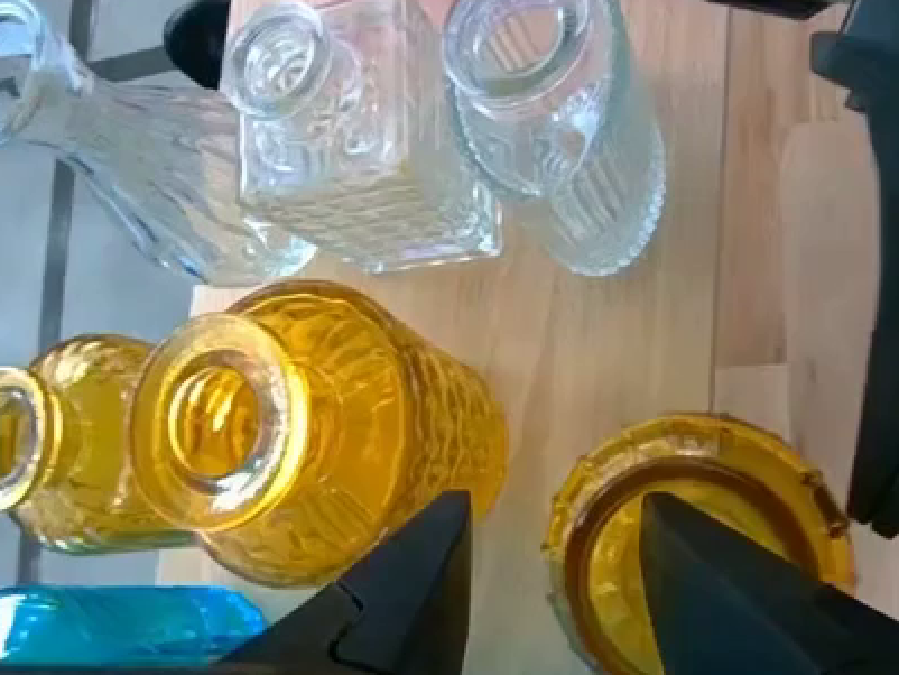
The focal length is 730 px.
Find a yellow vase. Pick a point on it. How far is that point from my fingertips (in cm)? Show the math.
Where the fingertips would meet: pixel (567, 525), depth ≈ 11.0 cm
Yellow vase: pixel (39, 467), depth ≈ 16.9 cm
Forward = object depth - fingertip depth = 16.9 - 11.0 = 5.9 cm
Right of the fingertips ≈ -11.8 cm
Down from the fingertips ≈ -0.3 cm
Straight-line distance = √(forward² + right² + down²) = √(5.9² + (-11.8)² + (-0.3)²) = 13.2 cm
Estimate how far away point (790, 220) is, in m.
0.348
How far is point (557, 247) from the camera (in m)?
0.206
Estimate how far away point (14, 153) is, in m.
1.842
